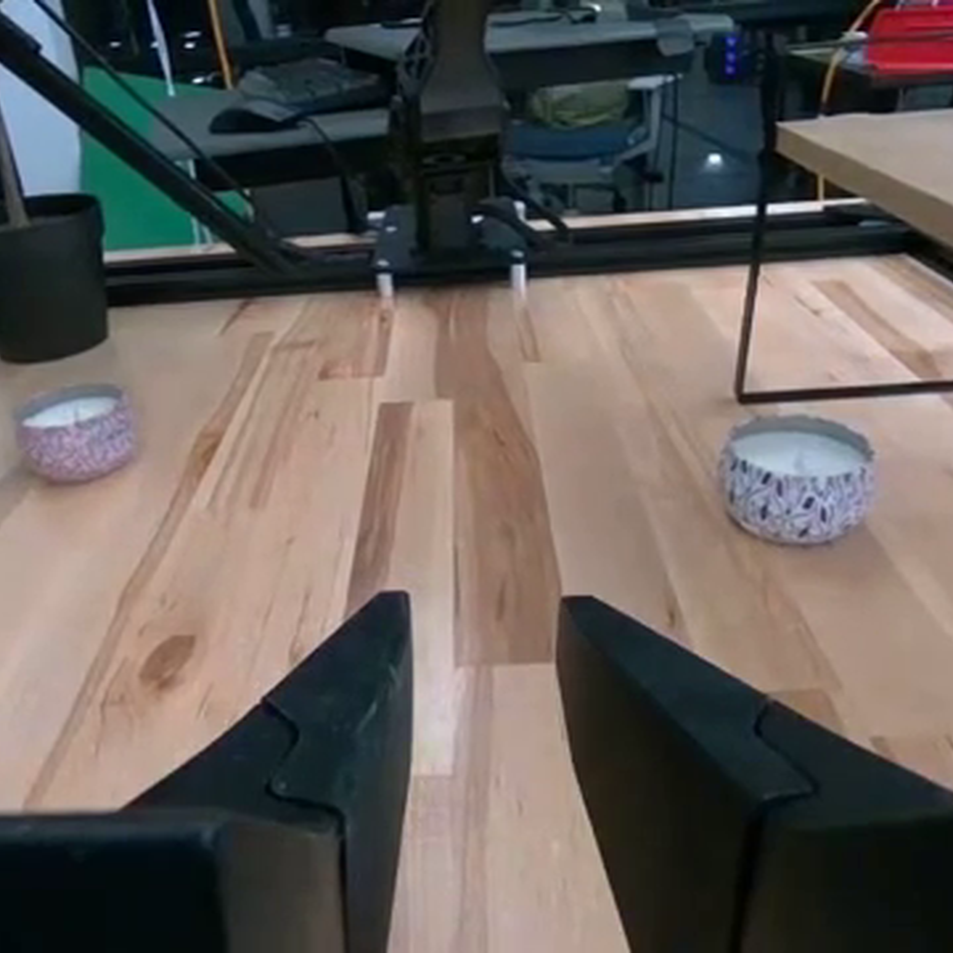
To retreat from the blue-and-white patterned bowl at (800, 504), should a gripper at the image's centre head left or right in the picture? left
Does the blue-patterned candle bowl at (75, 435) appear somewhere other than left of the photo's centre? no
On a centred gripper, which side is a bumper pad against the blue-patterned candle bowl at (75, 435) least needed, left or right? right
